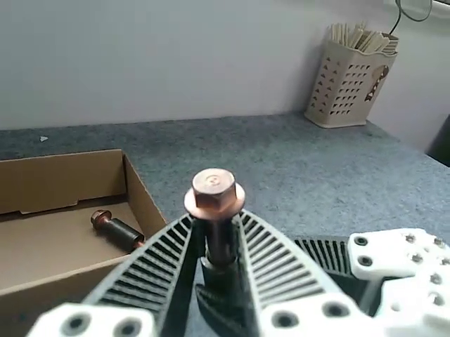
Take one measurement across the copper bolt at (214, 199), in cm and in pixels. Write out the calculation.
Real size ~ 1.9 cm
Edge pixels: (214, 168), (214, 220)
Size in pixels = 220 - 168 = 52 px
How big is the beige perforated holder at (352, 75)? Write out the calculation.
Real size ~ 14.6 cm
Edge pixels: (337, 126), (360, 52)
Size in pixels = sqrt((360 - 337)**2 + (126 - 52)**2) = 77 px
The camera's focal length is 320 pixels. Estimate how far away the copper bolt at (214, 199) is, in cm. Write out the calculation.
Distance = focal length * real size / size in pixels = 320 * 1.9 / 52 = 11.7 cm
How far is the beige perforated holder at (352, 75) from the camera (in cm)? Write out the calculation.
Distance = focal length * real size / size in pixels = 320 * 14.6 / 77 = 60.7 cm
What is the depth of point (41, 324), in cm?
7.0
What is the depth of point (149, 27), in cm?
42.7
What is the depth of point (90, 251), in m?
0.285
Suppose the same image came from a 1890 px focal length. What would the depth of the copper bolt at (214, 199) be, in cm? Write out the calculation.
Distance = focal length * real size / size in pixels = 1890 * 1.9 / 52 = 69.1 cm
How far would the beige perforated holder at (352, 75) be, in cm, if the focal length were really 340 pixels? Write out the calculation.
Distance = focal length * real size / size in pixels = 340 * 14.6 / 77 = 64.5 cm
